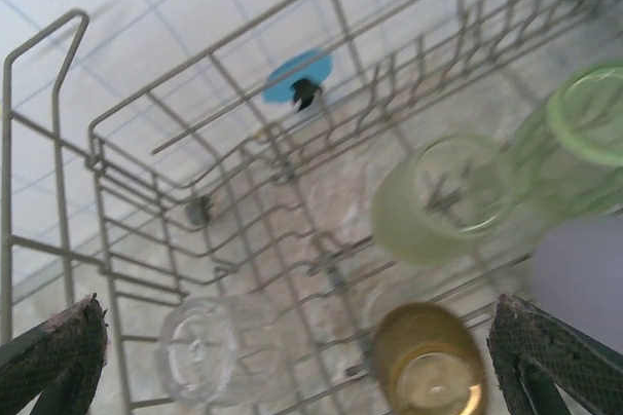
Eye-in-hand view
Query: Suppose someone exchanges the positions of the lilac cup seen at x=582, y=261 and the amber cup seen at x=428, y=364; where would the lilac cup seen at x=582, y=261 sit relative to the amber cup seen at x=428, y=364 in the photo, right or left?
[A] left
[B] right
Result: A
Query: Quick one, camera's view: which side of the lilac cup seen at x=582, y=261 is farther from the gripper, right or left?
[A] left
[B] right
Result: B
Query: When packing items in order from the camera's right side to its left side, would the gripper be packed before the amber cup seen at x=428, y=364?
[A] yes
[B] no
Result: B
